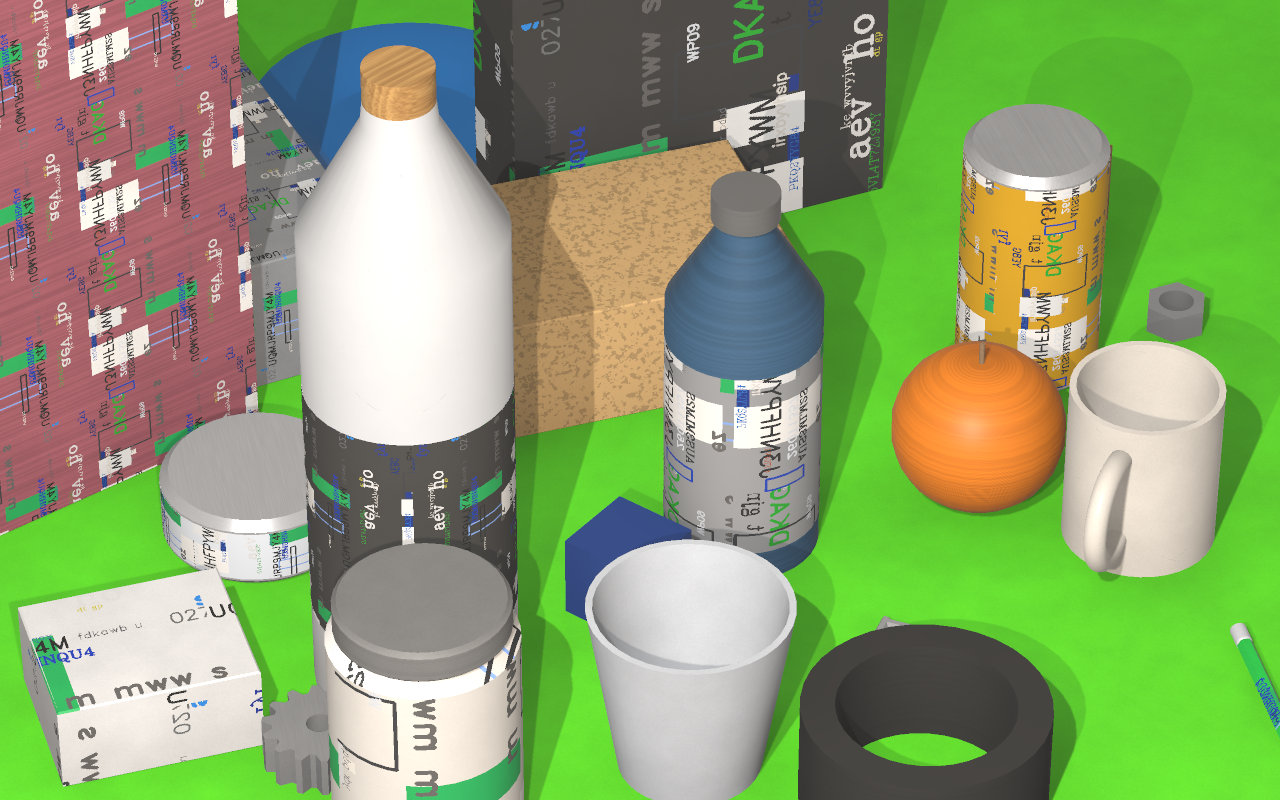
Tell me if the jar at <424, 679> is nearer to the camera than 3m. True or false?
True

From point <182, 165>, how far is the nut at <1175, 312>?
About 0.48m

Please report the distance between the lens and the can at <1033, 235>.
About 2.46m

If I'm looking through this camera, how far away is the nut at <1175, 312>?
About 2.54m

